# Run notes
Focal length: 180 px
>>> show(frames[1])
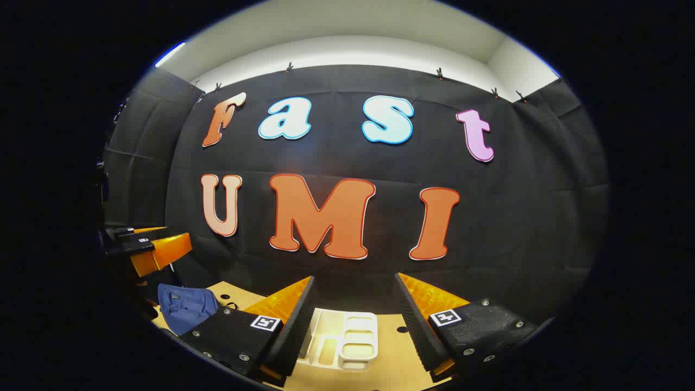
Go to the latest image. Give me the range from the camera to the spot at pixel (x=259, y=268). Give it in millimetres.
Roughly 610 mm.

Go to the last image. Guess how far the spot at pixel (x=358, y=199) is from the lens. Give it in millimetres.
Close to 533 mm.

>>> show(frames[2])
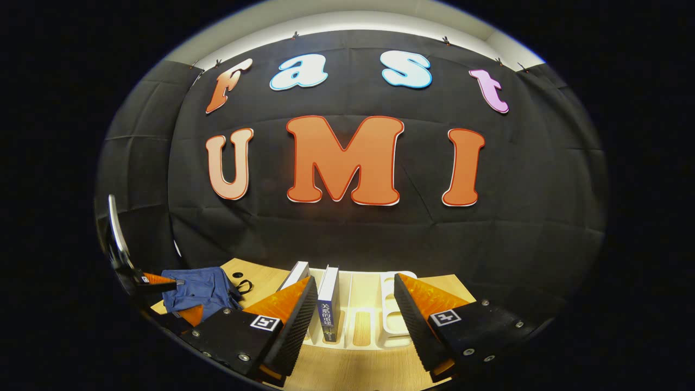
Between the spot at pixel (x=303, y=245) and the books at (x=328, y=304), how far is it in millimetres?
Somewhere around 369 mm.

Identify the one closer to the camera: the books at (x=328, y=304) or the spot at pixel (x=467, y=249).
I'd say the books at (x=328, y=304).

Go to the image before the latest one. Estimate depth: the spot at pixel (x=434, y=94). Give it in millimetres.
Roughly 544 mm from the viewpoint.

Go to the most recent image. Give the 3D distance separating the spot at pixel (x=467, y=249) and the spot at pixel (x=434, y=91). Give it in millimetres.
Straight line: 658 mm.

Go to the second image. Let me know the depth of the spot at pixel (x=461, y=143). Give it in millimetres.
It's roughly 432 mm from the lens.

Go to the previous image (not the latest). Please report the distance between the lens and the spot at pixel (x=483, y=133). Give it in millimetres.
Depth: 514 mm.

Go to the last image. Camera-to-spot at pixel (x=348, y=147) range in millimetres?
The spot at pixel (x=348, y=147) sits about 471 mm away.

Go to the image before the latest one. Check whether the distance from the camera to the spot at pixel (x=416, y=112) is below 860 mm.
Yes

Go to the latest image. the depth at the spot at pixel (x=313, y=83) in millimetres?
452 mm or so.

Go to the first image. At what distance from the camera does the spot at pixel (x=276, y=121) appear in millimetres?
The spot at pixel (x=276, y=121) sits about 582 mm away.

